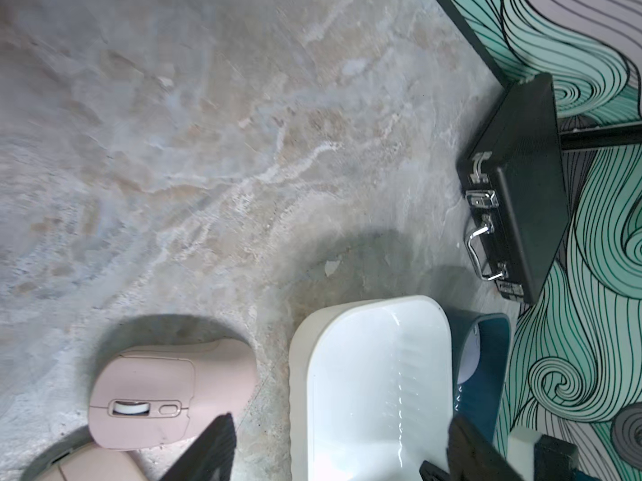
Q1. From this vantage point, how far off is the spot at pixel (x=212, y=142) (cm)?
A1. 22.4 cm

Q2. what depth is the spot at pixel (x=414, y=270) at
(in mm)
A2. 383 mm

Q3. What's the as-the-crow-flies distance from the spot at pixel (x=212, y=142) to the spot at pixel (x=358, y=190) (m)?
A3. 0.147 m

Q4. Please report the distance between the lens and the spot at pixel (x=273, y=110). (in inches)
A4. 9.8 in

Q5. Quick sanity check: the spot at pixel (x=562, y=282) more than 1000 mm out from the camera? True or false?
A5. False

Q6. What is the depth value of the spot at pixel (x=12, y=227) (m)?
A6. 0.170 m

